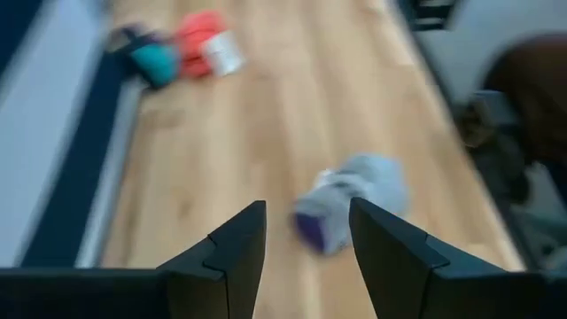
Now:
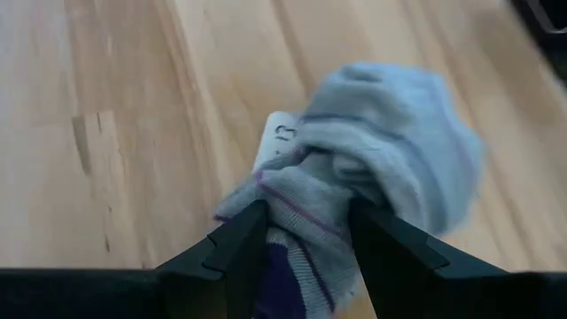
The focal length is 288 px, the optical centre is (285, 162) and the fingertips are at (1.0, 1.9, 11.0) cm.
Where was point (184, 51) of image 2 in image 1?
[288, 139]
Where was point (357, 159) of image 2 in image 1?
[357, 190]
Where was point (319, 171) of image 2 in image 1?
[339, 194]
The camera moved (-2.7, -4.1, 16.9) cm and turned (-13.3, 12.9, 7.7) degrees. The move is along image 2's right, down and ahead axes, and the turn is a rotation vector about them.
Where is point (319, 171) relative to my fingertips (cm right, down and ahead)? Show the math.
Match in image 1: (339, 194)
Lens distortion: small
Corrected for the turn = (339, 194) rotated by (13.3, -12.9, -7.7) degrees = (273, 124)
Shift in y = 124 - 171 = -47 px
Pixels from centre = 124 - 162 = -38 px
Depth = (focal length · move down - pixels from centre · move ahead) / shift = (288 · (-4.1) - (-38) · 16.9) / (-47) = (-1180.8 - (-642.2)) / (-47) = -538.6 / (-47) = 11.5 cm
Right of the camera = (x - centre x) · depth / focal length = (319 - 285) · 11.5 / 288 = 1.4 cm
Down from the camera = (y - centre y) · depth / focal length = (171 - 162) · 11.5 / 288 = 0.4 cm
From the fingertips = (right, down, depth) - fingertips = (1.4, 0.4, 11.5) - (1.0, 1.9, 11.0) = (0.4, -1.5, 0.5) cm
Between the fingers? maybe
